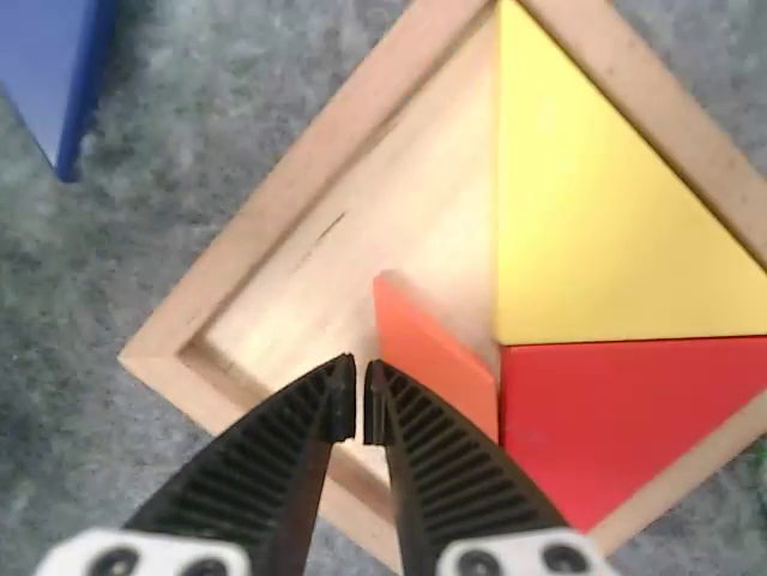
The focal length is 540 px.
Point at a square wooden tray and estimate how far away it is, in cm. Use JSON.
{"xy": [381, 186], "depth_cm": 12.0}
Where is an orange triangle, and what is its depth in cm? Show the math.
Location: (416, 345)
Opposite edges: (374, 301), (497, 425)
Apparent size = √((497 - 374)² + (425 - 301)²) = 175 px
True size ≈ 4.1 cm
Depth = focal length · true size / apparent size = 540 · 4.1 / 175 = 12.7 cm
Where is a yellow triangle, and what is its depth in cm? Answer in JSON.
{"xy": [614, 252], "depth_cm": 11.6}
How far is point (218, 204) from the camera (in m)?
0.123
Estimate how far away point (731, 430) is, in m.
0.126
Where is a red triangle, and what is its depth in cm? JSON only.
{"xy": [601, 414], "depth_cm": 12.5}
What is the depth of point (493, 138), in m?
0.116
